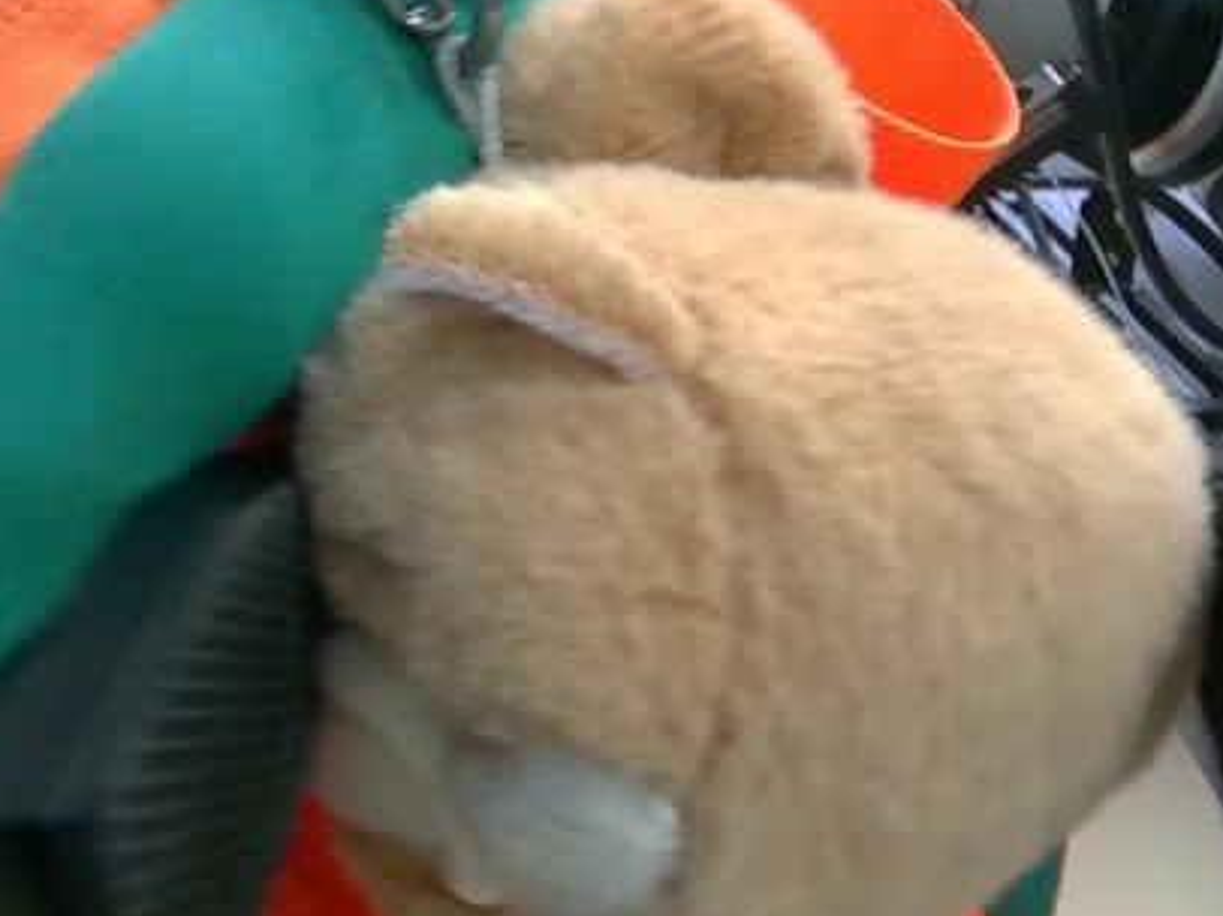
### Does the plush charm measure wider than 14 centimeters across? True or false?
false

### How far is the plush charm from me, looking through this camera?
about 7.1 centimeters

